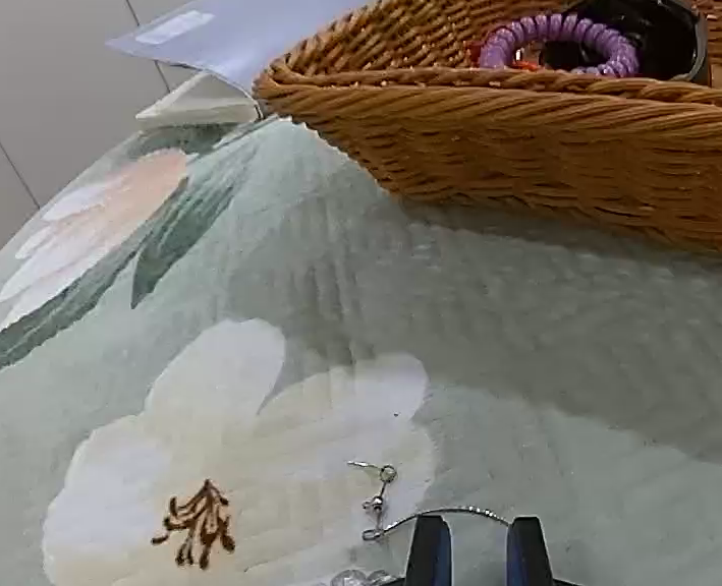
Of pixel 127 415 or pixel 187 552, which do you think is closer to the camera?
pixel 187 552

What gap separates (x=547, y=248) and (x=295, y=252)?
0.098m

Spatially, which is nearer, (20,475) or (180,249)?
(20,475)

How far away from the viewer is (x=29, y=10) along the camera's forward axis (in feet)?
3.105

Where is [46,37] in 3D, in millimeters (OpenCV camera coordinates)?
(-597, -483, 988)

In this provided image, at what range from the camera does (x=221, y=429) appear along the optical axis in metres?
0.182

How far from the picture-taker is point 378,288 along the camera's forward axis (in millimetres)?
205

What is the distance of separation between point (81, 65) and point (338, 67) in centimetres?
103.7

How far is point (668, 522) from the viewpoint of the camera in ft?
0.363

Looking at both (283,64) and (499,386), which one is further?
(283,64)

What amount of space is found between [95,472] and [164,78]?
1.167m

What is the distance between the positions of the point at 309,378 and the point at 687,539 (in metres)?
0.115

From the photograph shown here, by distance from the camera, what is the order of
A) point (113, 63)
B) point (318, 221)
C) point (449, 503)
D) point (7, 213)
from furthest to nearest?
1. point (113, 63)
2. point (7, 213)
3. point (318, 221)
4. point (449, 503)

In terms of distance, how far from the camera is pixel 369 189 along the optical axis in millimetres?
261

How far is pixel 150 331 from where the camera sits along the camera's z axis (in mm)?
240

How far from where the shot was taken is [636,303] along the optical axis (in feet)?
0.522

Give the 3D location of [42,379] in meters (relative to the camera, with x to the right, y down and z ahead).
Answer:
(-0.142, 0.033, 0.249)

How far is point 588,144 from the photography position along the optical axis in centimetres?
15.2

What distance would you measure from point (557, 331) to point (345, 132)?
0.097 m

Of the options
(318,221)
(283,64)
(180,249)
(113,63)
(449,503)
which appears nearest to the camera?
(449,503)

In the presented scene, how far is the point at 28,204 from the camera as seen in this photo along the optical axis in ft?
3.428

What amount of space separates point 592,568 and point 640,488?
0.83 inches

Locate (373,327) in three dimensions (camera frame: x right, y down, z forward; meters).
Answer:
(0.004, 0.010, 0.192)
